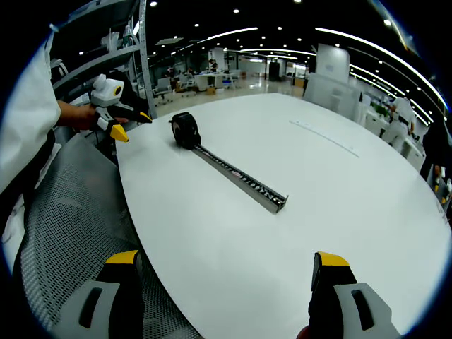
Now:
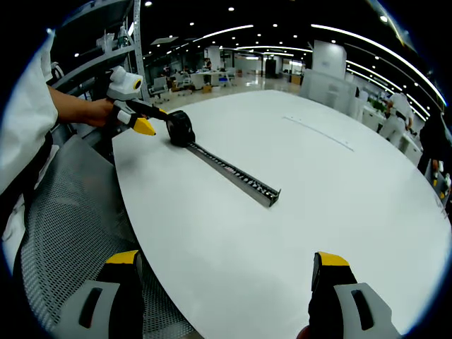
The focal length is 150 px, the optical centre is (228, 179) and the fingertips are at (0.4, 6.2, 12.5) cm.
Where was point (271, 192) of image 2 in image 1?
[278, 198]
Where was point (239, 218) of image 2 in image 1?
[246, 223]
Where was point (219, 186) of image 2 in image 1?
[225, 190]
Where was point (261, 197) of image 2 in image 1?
[268, 202]
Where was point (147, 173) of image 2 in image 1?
[151, 174]
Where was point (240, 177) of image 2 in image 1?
[247, 182]
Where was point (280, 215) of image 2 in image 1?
[286, 220]
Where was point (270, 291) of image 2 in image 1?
[270, 292]
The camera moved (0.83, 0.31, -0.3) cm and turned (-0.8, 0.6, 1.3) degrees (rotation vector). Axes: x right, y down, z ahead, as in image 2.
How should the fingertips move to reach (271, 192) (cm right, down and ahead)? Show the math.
In image 1: (278, 198)
Lens distortion: small
Corrected for the turn = (278, 198) rotated by (0.8, -0.6, -1.3) degrees = (277, 195)
Shift in x = 277 - 271 = 6 px, too small to triangulate
Estimated depth ≈ 22.5 cm
Right of the camera ≈ 6.6 cm
Down from the camera ≈ 2.0 cm
Offset = (right, down, depth) - fingertips = (6.6, 2.0, 22.5) - (0.4, 6.2, 12.5) = (6.2, -4.2, 10.0) cm
Would the fingertips close on that exact spot? no
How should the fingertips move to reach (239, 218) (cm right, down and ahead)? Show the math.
In image 1: (246, 223)
Lens distortion: small
Corrected for the turn = (246, 223) rotated by (0.8, -0.6, -1.3) degrees = (245, 220)
Shift in x = 245 - 239 = 6 px, too small to triangulate
Estimated depth ≈ 20.9 cm
Right of the camera ≈ 1.6 cm
Down from the camera ≈ 5.6 cm
Offset = (right, down, depth) - fingertips = (1.6, 5.6, 20.9) - (0.4, 6.2, 12.5) = (1.2, -0.6, 8.4) cm
Would the fingertips close on that exact spot? no
